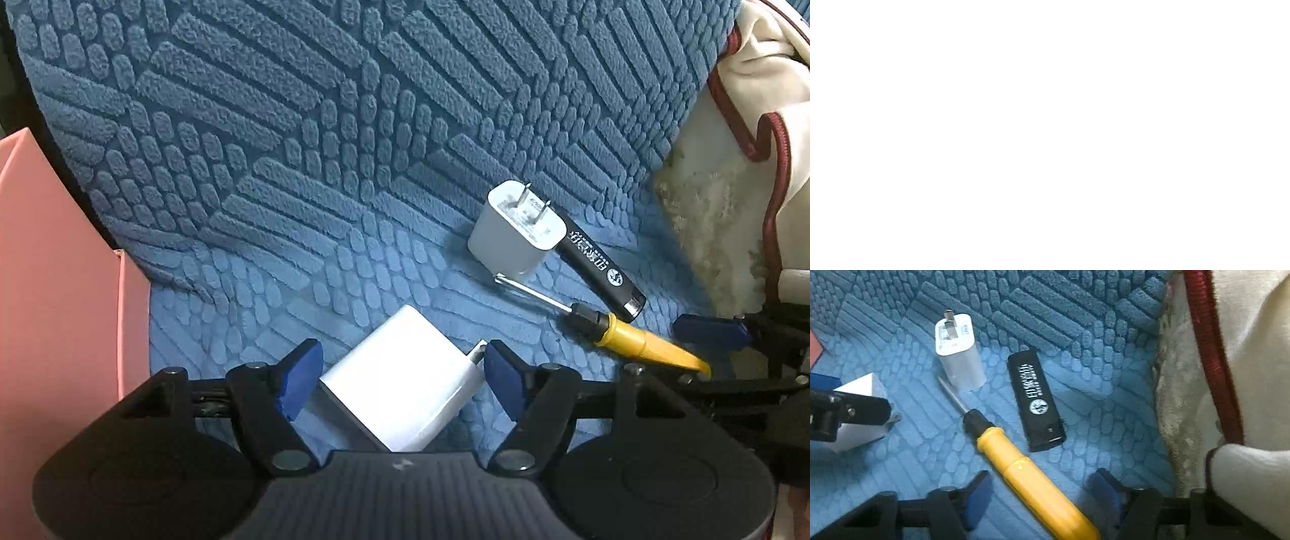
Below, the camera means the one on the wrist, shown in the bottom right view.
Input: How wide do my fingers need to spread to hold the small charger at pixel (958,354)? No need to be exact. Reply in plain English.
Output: Side to side, the width of the small charger at pixel (958,354) is about 1 inch.
